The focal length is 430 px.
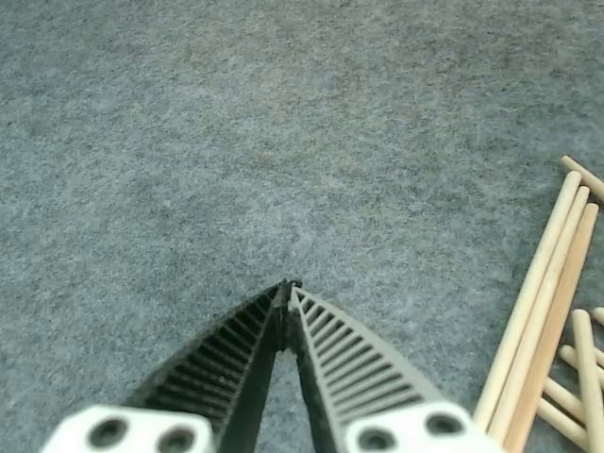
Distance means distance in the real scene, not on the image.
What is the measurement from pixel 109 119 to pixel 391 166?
176 mm

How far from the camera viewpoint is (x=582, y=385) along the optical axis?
0.143m

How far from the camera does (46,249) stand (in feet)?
0.725

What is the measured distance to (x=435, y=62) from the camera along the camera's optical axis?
237 millimetres

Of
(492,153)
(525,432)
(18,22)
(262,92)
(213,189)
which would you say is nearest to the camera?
(525,432)

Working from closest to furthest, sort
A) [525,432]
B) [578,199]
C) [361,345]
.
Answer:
[361,345] → [525,432] → [578,199]

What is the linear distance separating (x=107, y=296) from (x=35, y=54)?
0.226 meters

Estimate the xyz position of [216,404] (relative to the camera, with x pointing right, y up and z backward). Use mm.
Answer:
(-17, -36, -86)

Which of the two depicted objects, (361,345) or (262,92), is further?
(262,92)

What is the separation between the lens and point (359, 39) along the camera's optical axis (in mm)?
258

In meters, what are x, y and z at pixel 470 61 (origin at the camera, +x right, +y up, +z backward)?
(0.091, 0.089, -0.232)

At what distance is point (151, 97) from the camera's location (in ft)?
0.874

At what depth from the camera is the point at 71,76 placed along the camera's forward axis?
11.53 inches

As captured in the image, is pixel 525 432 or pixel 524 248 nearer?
pixel 525 432

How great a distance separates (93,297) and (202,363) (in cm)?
13.0

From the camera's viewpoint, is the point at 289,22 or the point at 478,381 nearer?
the point at 478,381

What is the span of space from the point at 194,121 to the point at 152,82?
52 mm

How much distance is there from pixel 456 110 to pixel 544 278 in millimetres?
97

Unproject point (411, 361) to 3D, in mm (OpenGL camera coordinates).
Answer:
(41, -52, -162)

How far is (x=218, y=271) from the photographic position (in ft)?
0.644

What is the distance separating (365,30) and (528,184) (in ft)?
0.453

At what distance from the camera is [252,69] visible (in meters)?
0.263

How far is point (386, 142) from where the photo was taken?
21.5cm
